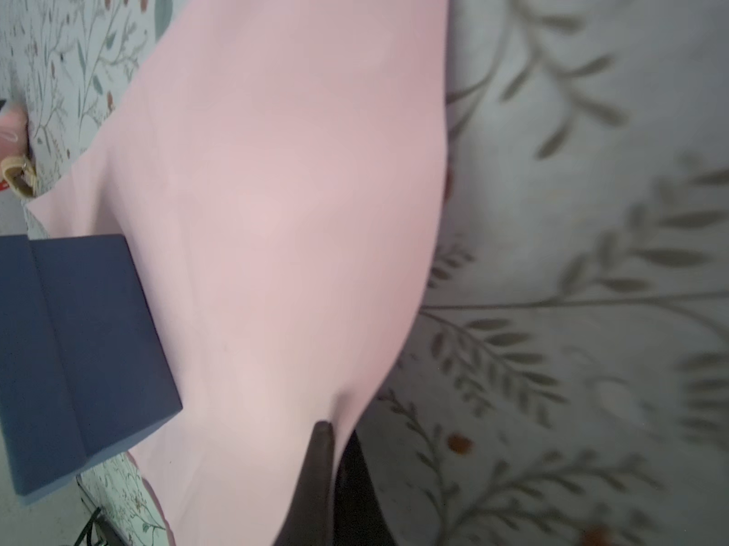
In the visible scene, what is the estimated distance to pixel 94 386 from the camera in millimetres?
141

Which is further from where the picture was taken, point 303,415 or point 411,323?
point 303,415

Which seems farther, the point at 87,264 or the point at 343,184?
the point at 87,264

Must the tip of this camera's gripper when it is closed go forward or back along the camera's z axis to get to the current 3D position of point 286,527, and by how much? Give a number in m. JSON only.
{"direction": "back", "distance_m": 0.037}

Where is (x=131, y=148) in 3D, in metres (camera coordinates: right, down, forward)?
(-0.137, -0.068, 0.164)

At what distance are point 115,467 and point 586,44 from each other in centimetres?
49.6

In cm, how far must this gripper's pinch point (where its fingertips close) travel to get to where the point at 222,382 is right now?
6.7

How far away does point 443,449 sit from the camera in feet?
0.281

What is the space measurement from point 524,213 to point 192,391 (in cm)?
16.9

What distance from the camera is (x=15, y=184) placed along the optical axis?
0.387 m

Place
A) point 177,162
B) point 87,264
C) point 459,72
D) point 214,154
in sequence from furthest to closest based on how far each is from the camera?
1. point 87,264
2. point 177,162
3. point 214,154
4. point 459,72

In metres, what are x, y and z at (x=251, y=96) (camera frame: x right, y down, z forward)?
(-0.034, -0.050, 0.088)

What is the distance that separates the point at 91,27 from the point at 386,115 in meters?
0.258

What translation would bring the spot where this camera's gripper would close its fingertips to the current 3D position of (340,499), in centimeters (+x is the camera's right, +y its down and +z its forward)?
(0.5, -0.2, -2.7)

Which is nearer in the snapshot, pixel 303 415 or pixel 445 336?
pixel 445 336

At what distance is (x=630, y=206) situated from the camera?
0.057 m

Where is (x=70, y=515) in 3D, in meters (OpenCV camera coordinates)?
(-0.583, 0.451, 0.560)

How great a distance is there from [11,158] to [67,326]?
1.388ft

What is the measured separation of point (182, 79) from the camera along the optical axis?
119 mm

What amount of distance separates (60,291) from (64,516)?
735mm

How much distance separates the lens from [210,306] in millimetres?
127

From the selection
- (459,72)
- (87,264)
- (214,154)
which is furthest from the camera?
(87,264)

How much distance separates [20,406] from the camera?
0.396 feet

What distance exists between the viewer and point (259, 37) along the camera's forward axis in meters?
0.083

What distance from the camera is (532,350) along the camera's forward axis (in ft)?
0.228

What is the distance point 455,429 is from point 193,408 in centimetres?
14.3

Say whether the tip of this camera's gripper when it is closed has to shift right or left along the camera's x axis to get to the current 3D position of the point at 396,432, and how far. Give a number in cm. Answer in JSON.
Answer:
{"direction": "right", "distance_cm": 1.9}
